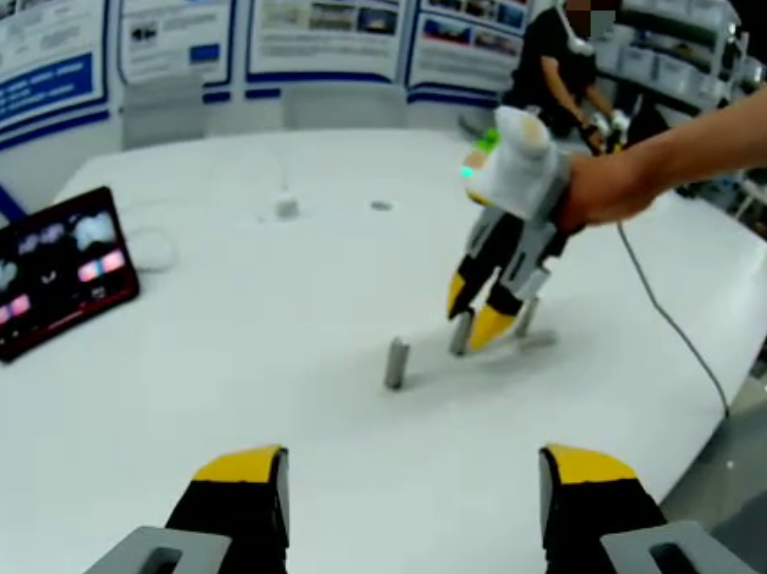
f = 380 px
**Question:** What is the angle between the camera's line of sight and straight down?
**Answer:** approximately 54 degrees

